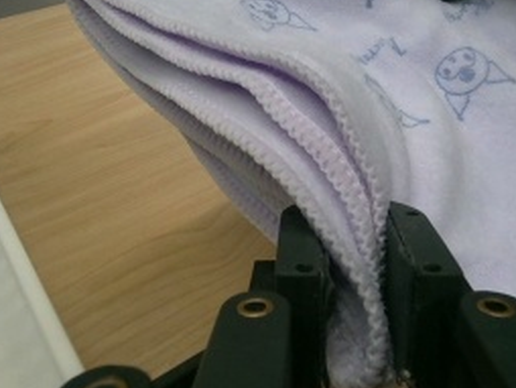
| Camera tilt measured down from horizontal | 46° |
